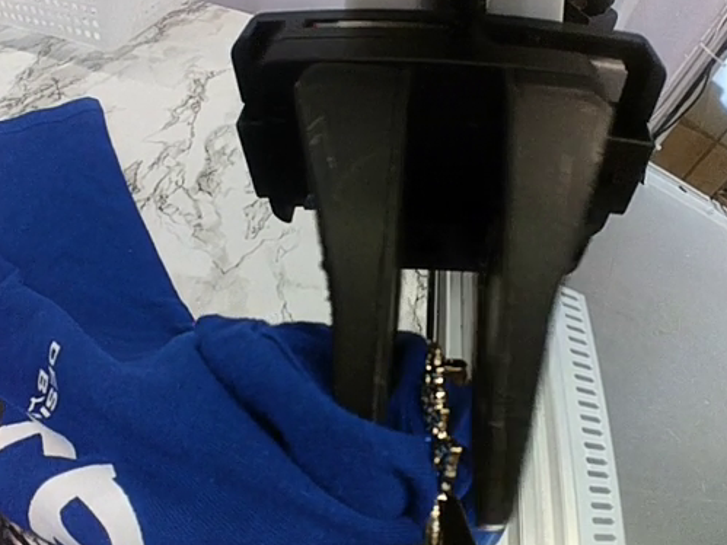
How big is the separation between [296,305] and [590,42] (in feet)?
0.72

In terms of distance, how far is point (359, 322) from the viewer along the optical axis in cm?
7.4

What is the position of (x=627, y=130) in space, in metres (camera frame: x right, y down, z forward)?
(0.064, -0.035, 0.104)

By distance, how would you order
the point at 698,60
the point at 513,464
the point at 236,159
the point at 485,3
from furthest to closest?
the point at 698,60
the point at 236,159
the point at 485,3
the point at 513,464

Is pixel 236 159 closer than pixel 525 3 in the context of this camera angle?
No

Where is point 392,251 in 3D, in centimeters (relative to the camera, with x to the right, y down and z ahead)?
(0.4, -0.3, 7.5)

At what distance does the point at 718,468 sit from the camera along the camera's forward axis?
0.30 metres

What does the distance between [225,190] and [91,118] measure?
121 mm

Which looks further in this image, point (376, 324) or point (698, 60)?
point (698, 60)

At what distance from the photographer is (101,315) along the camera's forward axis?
23.0cm

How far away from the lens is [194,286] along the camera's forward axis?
0.876ft

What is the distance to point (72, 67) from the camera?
352 millimetres

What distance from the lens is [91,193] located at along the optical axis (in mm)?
273

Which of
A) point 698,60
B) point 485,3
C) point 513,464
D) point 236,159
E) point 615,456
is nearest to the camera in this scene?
point 513,464

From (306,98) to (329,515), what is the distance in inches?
2.75

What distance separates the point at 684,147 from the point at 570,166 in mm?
2742

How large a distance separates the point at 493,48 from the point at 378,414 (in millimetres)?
73

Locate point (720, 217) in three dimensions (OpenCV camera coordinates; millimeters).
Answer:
(566, -87, 635)

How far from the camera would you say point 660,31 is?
47.7 cm

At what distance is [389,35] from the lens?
9.3 cm

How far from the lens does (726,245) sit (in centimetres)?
57.0

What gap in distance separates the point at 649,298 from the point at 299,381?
1.430 ft

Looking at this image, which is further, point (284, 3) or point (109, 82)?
point (284, 3)
